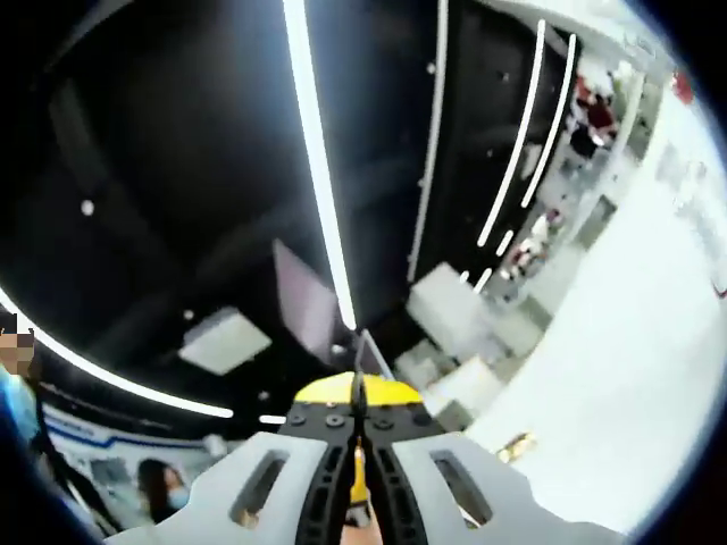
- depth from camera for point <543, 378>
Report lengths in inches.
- 12.7 inches.
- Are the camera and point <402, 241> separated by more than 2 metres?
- Yes.
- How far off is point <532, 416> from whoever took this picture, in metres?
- 0.245 metres.
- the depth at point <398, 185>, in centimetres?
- 281.3 centimetres.
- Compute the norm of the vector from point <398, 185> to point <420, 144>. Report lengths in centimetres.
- 59.0 centimetres.
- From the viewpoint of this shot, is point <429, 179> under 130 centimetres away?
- No.
